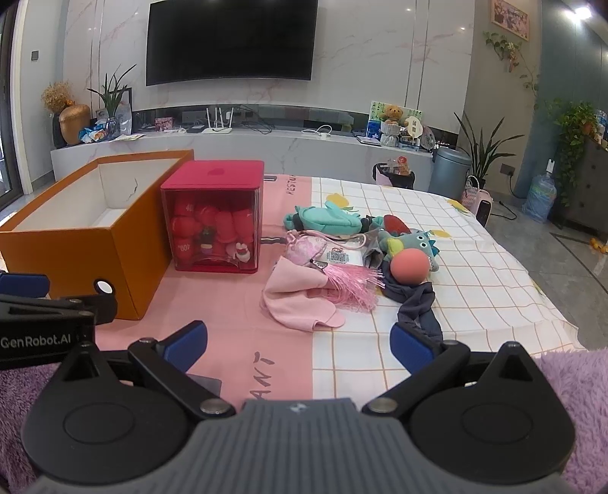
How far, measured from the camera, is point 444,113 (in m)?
1.723

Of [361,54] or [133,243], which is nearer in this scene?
[133,243]

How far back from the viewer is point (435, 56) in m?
1.485

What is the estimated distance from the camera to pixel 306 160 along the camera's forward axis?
174.4cm

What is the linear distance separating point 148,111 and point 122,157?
6.048 ft

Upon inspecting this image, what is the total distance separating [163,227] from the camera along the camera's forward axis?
0.333m

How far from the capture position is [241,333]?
0.909 ft

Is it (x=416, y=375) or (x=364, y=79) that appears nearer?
(x=416, y=375)

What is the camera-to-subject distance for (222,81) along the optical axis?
166.0cm

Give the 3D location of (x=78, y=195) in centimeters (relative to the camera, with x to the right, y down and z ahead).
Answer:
(-38.4, -10.6, 37.4)

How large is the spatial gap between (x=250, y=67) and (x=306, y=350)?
186.2 cm

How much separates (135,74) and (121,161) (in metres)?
1.887

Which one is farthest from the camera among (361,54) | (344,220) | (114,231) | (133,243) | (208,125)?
(208,125)

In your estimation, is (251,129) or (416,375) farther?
(251,129)

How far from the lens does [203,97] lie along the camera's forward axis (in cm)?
172.4

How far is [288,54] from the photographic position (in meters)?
1.482

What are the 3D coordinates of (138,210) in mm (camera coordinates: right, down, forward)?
(-168, -48, 259)

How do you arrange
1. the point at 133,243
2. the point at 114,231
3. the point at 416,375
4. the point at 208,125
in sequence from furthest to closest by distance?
the point at 208,125 > the point at 133,243 > the point at 114,231 > the point at 416,375

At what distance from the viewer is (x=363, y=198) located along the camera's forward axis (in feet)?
1.948

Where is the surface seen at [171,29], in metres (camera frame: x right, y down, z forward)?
(-0.881, -1.553, 1.333)

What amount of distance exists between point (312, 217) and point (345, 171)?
4.803 ft

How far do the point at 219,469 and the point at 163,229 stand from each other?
345mm

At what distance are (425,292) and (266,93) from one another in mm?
1861
